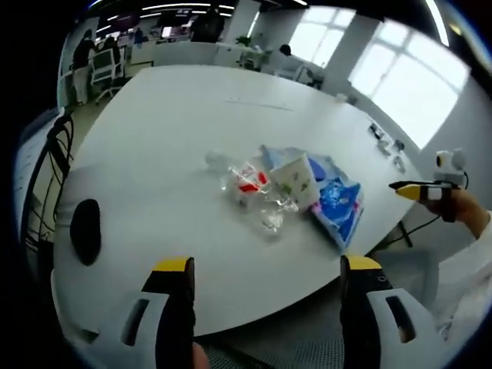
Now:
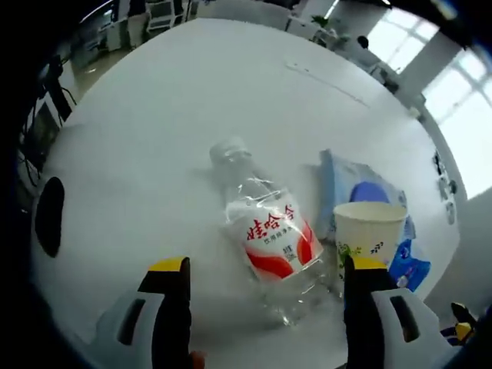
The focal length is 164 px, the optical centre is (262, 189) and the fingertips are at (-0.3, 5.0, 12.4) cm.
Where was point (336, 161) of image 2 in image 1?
[270, 150]
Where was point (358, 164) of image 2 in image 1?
[286, 148]
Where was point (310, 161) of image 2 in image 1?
[256, 154]
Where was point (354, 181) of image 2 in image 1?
[286, 159]
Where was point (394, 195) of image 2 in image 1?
[322, 160]
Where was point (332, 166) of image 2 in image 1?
[268, 154]
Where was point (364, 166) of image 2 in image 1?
[290, 148]
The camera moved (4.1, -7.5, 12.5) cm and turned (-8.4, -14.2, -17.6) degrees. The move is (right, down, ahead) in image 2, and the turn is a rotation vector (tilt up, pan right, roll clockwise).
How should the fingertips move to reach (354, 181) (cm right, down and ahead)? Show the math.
In image 1: (286, 159)
Lens distortion: significant, but it mostly cancels in the depth
Without the rotation = (286, 159) rotated by (8.4, 14.2, 17.6) degrees = (344, 147)
Shift in y = 147 − 181 = -34 px
Pixels from centre = 147 − 189 = -42 px
Depth = (focal length × move down − pixels from centre × move ahead) ÷ shift = (164 × (-7.5) − (-42) × 12.5) ÷ (-34) = (-1230 − (-525)) ÷ (-34) = -705 ÷ (-34) = 20.7 cm
Right of the camera ≈ 13.1 cm
Down from the camera ≈ -1.1 cm
From the fingertips = (right, down, depth) − fingertips = (13.1, -1.1, 20.7) − (-0.3, 5.0, 12.4) = (13.4, -6.1, 8.3) cm
If I closed now, would that point be between the fingertips? no
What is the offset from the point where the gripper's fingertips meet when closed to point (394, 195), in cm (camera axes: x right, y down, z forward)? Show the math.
In image 1: (322, 160)
Lens distortion: too large to triangulate
Estimated depth ≈ 22.3 cm
Right of the camera ≈ 23.9 cm
Down from the camera ≈ 1.1 cm
From the fingertips = (right, down, depth) − fingertips = (23.9, 1.1, 22.3) − (-0.3, 5.0, 12.4) = (24.2, -3.9, 9.9) cm
If I closed now, would that point be between the fingertips? no
